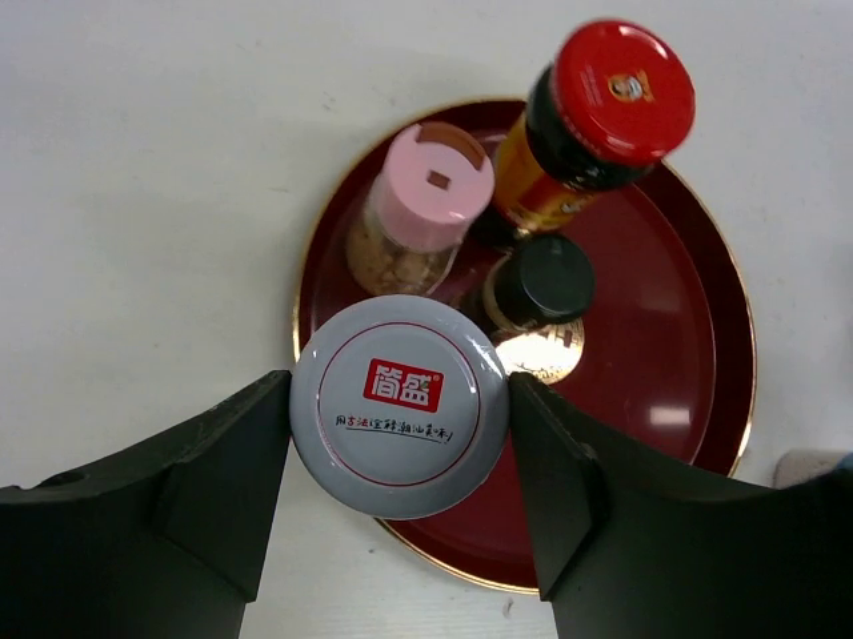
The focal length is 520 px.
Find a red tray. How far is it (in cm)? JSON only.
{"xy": [659, 362], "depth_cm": 35.1}
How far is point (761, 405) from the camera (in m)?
0.369
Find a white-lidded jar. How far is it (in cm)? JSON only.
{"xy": [401, 396], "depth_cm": 13.8}
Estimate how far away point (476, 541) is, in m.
0.299
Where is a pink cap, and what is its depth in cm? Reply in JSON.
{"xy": [436, 180], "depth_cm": 21.6}
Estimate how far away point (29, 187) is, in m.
0.280
